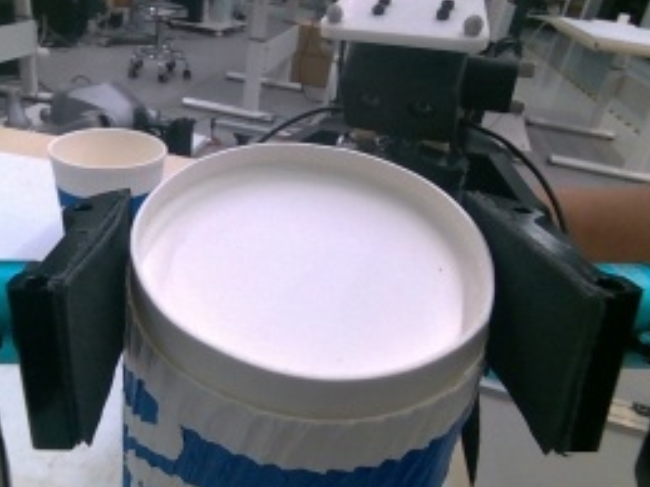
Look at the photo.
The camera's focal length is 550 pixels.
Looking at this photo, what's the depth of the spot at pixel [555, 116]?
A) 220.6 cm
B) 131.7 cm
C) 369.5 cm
C
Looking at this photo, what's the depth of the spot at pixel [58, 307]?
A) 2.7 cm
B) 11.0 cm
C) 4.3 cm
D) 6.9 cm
D
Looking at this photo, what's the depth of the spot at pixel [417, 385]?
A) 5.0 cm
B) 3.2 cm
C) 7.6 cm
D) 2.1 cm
C
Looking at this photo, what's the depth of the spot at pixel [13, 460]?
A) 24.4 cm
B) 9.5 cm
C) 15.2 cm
A
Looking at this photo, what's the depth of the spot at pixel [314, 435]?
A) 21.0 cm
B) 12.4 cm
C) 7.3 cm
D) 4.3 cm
C
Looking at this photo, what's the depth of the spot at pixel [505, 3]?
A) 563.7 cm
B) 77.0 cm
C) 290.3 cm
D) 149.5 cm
C
